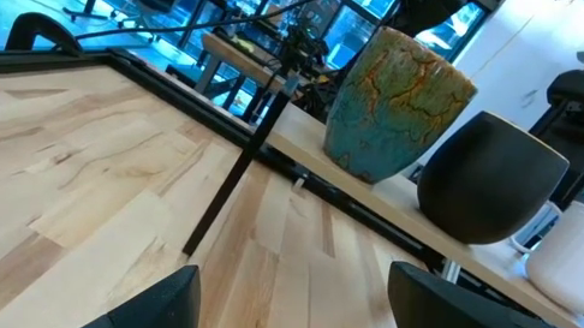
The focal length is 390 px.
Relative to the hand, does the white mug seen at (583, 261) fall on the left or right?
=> Right.
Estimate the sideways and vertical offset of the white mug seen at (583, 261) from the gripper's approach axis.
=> Right 11.7 inches, down 4.4 inches.
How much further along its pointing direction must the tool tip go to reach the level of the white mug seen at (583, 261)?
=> Approx. 9.1 inches.
